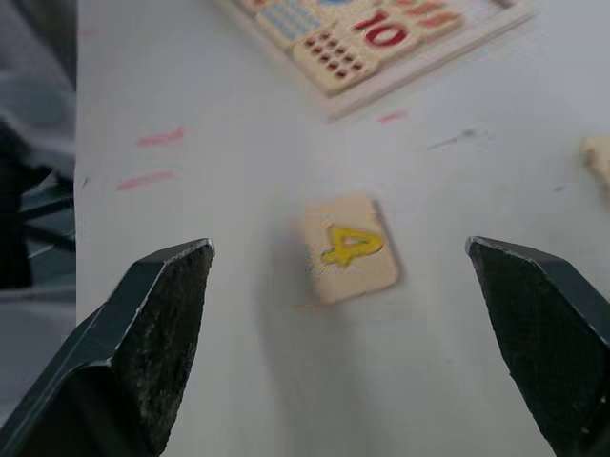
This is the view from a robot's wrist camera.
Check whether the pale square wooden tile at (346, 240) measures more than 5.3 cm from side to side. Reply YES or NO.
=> NO
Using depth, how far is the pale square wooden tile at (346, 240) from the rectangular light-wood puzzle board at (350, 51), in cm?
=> 9.6 cm
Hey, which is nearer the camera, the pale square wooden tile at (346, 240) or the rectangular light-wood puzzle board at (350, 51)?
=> the pale square wooden tile
